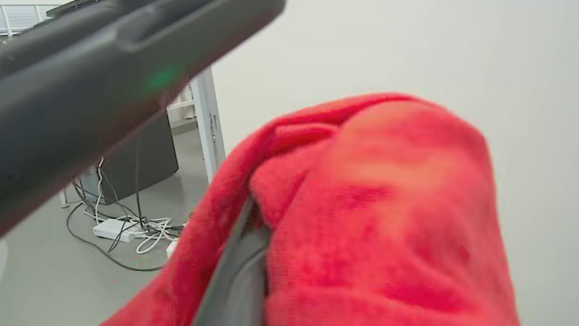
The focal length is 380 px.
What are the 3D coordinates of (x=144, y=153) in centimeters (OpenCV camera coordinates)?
(-81.5, -5.5, 207.7)

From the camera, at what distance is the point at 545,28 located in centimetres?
49.4

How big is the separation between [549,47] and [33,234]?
76.32 inches

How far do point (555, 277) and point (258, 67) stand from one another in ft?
2.10

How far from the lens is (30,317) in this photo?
1.06 metres

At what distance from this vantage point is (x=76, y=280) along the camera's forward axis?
47.70 inches

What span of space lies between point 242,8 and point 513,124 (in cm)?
57.0

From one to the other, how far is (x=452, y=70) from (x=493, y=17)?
89 mm

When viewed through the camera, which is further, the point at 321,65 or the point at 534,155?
the point at 321,65

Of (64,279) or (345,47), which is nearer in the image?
(345,47)

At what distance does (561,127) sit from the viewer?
1.703 feet

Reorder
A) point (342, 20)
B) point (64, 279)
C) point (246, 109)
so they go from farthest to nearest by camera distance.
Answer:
1. point (64, 279)
2. point (246, 109)
3. point (342, 20)

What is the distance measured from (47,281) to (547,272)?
1413mm

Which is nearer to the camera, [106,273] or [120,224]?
[106,273]

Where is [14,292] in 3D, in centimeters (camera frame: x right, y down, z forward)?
(-91.0, 42.9, 119.4)

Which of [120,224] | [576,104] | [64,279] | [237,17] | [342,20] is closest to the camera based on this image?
[237,17]

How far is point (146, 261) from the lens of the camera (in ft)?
4.17

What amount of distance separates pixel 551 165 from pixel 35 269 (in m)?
1.57

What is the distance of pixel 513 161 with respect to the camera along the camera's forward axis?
0.57m

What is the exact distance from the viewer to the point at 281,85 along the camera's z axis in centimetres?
74.8

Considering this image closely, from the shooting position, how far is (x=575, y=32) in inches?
18.82

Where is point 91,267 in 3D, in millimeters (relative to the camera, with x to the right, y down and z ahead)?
(-693, 366, 1285)

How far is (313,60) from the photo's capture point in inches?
27.35
